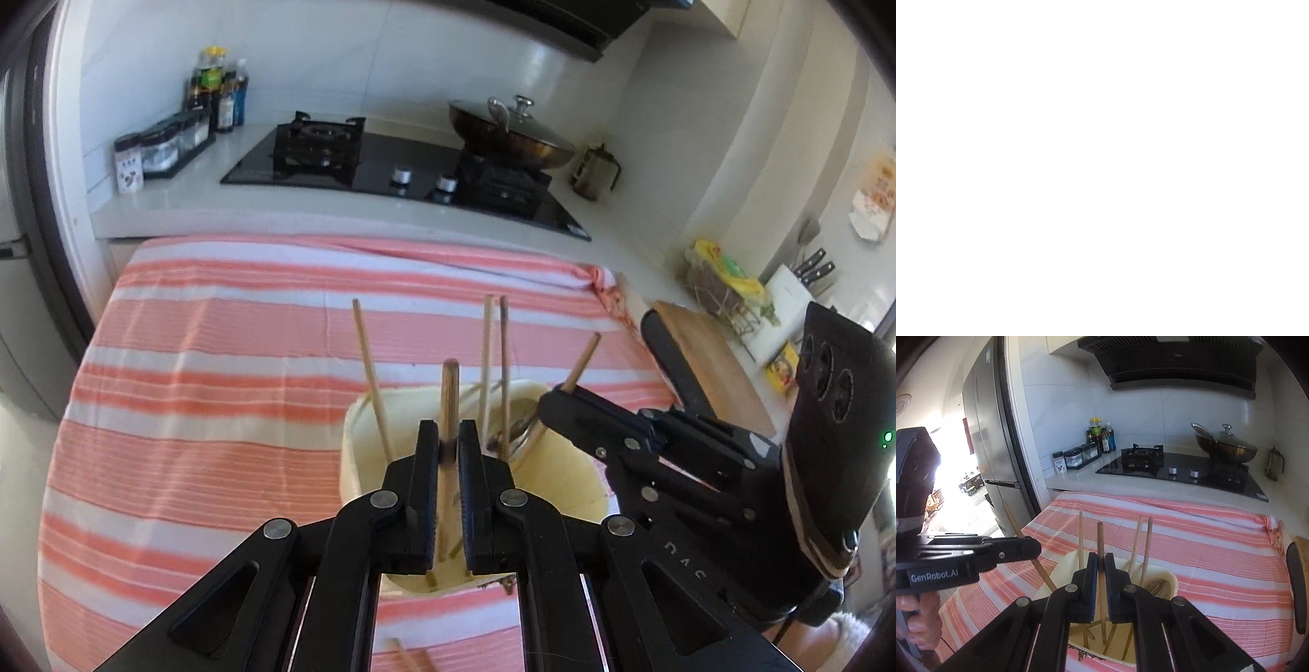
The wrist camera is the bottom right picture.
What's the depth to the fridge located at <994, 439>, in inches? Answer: 28.5 in
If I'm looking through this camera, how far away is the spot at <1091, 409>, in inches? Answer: 36.7 in
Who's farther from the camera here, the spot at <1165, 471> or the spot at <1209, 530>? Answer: The spot at <1165, 471>
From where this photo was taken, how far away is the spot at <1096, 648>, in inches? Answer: 7.4 in
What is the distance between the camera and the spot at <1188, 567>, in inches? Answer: 11.6 in
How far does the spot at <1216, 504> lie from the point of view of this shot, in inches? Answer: 15.1 in
